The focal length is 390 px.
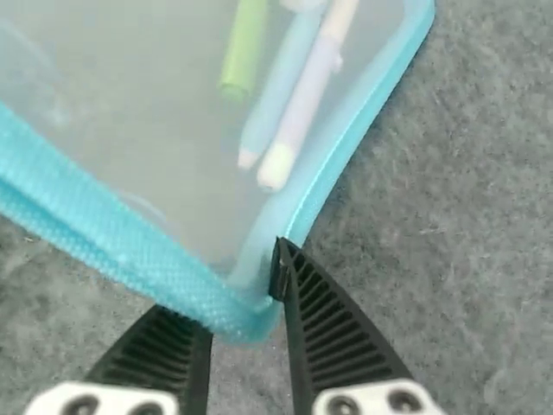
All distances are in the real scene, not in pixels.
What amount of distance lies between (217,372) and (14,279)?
0.303 feet

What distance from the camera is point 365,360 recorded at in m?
0.087

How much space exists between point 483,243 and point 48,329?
206 millimetres

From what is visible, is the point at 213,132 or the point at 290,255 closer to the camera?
the point at 290,255

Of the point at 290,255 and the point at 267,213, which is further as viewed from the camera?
the point at 267,213

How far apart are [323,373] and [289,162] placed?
3.96 inches

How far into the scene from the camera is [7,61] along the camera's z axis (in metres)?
0.146

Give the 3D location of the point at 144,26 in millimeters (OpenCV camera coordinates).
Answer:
(-57, -74, 160)

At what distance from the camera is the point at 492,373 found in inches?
7.87

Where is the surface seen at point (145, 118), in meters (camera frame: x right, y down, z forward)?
(-0.055, -0.036, 0.155)

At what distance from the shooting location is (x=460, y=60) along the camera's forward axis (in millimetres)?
204

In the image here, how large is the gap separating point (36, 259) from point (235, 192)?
0.282 feet

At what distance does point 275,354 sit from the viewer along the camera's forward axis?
178mm

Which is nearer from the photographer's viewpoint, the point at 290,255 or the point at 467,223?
the point at 290,255

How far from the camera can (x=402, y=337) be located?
0.191 m

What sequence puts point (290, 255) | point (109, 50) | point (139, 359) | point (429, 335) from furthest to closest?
point (429, 335), point (109, 50), point (290, 255), point (139, 359)

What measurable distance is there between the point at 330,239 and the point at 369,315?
0.136ft

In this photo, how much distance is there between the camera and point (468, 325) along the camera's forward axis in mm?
198

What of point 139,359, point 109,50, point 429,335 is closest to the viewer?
point 139,359

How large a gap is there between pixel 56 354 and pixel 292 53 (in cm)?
16.2

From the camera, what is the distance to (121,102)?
154mm

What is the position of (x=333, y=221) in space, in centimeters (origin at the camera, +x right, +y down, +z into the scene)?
(2.3, 0.7, 18.5)

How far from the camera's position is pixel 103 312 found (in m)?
0.165
